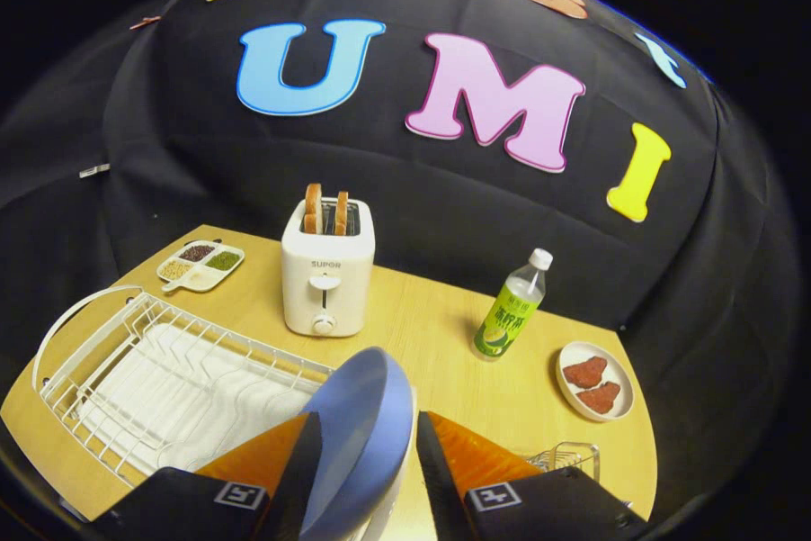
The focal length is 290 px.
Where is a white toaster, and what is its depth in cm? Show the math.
Pixel: (328, 259)
Edge pixels: (281, 266), (371, 266)
Apparent size = 371 - 281 = 90 px
True size ≈ 11.7 cm
Distance = focal length × true size / apparent size = 290 × 11.7 / 90 = 37.7 cm
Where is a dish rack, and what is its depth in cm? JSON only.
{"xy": [168, 387], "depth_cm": 30.2}
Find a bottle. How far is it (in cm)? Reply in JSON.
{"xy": [524, 291], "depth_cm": 37.4}
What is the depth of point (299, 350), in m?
0.425
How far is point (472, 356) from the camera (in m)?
0.469
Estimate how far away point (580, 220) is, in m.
0.552
